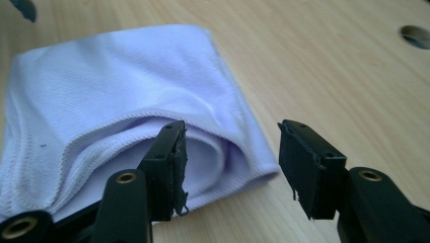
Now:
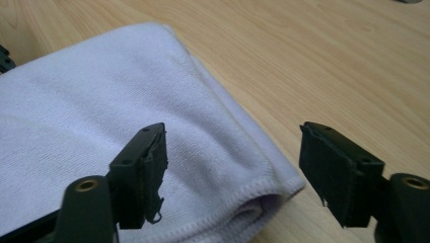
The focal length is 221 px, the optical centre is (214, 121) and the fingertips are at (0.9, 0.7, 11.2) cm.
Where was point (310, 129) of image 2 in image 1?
[287, 126]
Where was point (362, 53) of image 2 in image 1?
[363, 84]
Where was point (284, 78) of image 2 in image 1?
[290, 91]
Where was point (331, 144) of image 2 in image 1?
[301, 140]
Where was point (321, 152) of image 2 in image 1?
[295, 148]
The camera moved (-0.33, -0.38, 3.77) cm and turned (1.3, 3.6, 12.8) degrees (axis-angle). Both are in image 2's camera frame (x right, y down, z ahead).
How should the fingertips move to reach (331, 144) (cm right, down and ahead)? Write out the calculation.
Match in image 1: (301, 140)
Lens distortion: small
Without the rotation = (301, 140) rotated by (-1.3, -3.6, -12.8) degrees = (288, 127)
Disparity in x = 288 − 331 = -43 px
Pixels from centre = 288 − 214 = 74 px
Depth = (focal length × move right − pixels from centre × move ahead) ÷ disparity = (221 × (-0.33) − 74 × 3.77) ÷ (-43) = (-72.93 − 278.98) ÷ (-43) = -351.91 ÷ (-43) = 8.2 cm
Right of the camera = (x − centre x) × depth ÷ focal length = (331 − 214) × 8.2 ÷ 221 = 4.3 cm
Down from the camera = (y − centre y) × depth ÷ focal length = (144 − 121) × 8.2 ÷ 221 = 0.9 cm
Offset = (right, down, depth) − fingertips = (4.3, 0.9, 8.2) − (0.9, 0.7, 11.2) = (3.4, 0.2, -3.0) cm
Would closing now pinch that exact spot? maybe
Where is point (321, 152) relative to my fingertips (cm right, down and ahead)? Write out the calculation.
Match in image 1: (295, 148)
Lens distortion: small
Without the rotation = (295, 148) rotated by (-1.3, -3.6, -12.8) degrees = (284, 136)
Disparity in x = 284 − 321 = -37 px
Pixels from centre = 284 − 214 = 70 px
Depth = (focal length × move right − pixels from centre × move ahead) ÷ disparity = (221 × (-0.33) − 70 × 3.77) ÷ (-37) = (-72.93 − 263.9) ÷ (-37) = -336.83 ÷ (-37) = 9.1 cm
Right of the camera = (x − centre x) × depth ÷ focal length = (321 − 214) × 9.1 ÷ 221 = 4.4 cm
Down from the camera = (y − centre y) × depth ÷ focal length = (152 − 121) × 9.1 ÷ 221 = 1.3 cm
Offset = (right, down, depth) − fingertips = (4.4, 1.3, 9.1) − (0.9, 0.7, 11.2) = (3.5, 0.6, -2.1) cm
Would closing now pinch that exact spot? maybe
